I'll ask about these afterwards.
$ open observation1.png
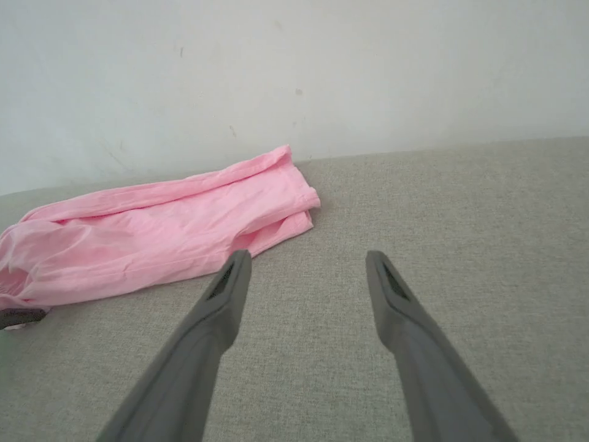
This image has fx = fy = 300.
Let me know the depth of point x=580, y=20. 31.9 cm
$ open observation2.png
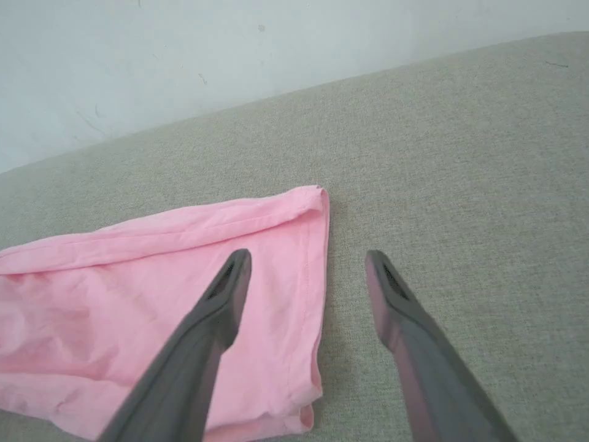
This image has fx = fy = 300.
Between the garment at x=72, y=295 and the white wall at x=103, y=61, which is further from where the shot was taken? the white wall
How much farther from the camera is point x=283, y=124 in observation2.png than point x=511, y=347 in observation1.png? 16.3 cm
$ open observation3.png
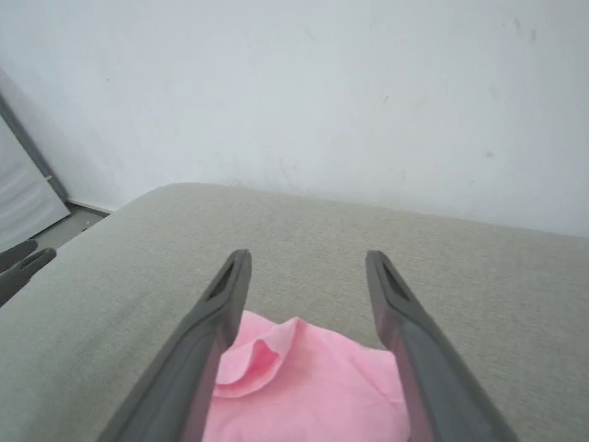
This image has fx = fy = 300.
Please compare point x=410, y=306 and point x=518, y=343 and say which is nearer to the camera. point x=410, y=306
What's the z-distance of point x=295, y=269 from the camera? 33.0 cm
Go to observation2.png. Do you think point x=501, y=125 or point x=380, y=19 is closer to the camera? point x=501, y=125
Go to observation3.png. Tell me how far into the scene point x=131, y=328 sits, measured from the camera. 31.4 cm
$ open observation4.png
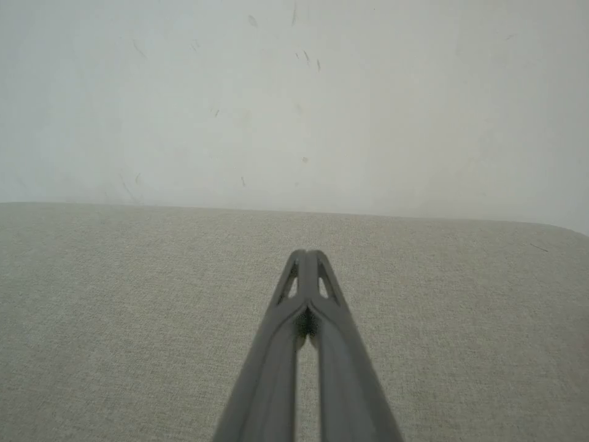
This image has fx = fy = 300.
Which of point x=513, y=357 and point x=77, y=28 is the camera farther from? point x=77, y=28
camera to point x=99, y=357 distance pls 23.9 cm
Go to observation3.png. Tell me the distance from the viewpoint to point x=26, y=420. 27.1 cm
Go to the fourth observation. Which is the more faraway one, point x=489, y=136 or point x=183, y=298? point x=489, y=136
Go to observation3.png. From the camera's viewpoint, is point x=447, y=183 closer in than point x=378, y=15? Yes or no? no
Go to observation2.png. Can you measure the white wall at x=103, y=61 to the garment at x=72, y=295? 44.0 cm
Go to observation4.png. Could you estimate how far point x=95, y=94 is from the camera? 56.5 cm
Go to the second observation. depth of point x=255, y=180 28.3 cm
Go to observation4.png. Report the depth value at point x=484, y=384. 20.8 cm
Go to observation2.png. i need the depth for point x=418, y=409 6.4 cm
